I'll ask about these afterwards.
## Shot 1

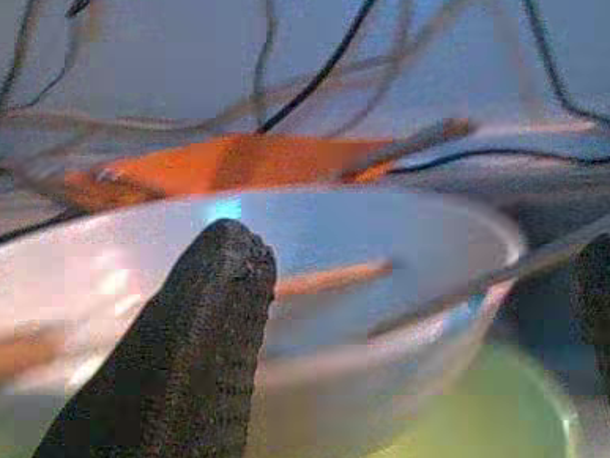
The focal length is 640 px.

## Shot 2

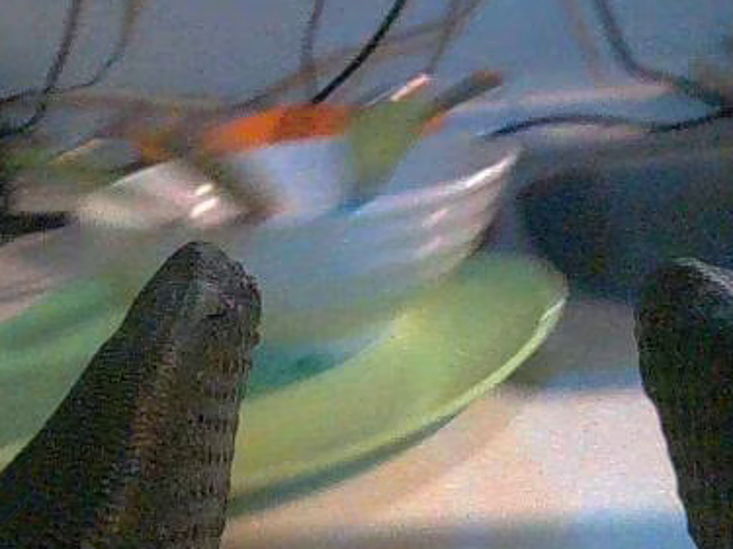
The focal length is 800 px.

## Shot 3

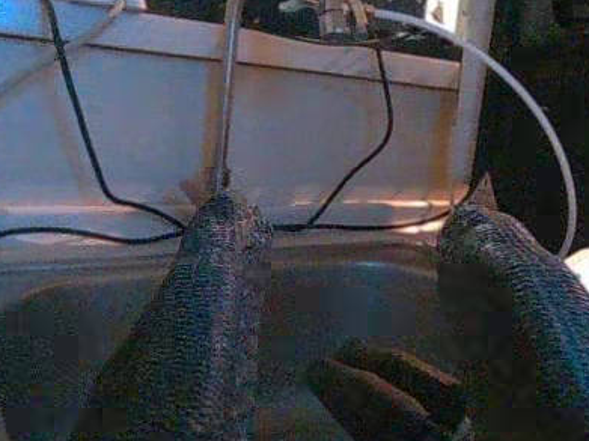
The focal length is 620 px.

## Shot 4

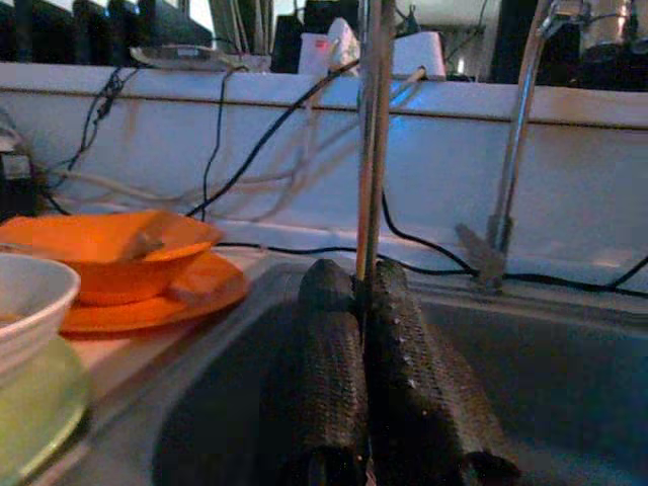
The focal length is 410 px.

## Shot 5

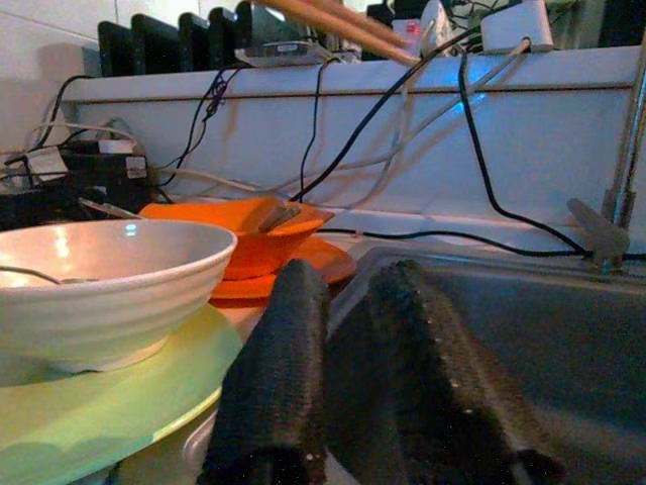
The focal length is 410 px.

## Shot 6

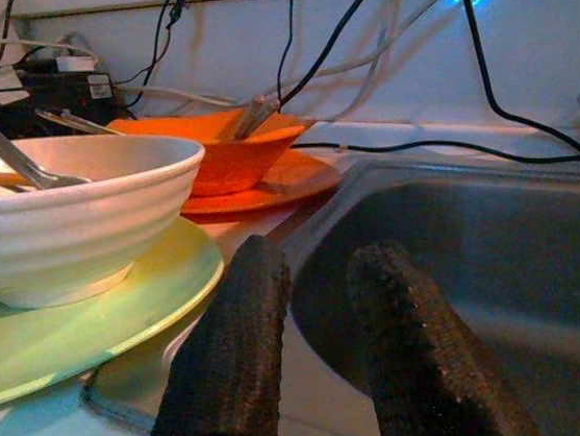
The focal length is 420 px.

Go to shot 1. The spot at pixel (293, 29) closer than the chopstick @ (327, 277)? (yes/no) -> No
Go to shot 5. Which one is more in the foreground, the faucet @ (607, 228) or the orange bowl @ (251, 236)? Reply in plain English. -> It looks like the orange bowl is nearer.
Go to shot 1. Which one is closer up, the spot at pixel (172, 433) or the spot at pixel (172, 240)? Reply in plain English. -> Looks like the spot at pixel (172, 433).
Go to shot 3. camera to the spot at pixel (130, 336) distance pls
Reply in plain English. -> Close to 7.3 cm.
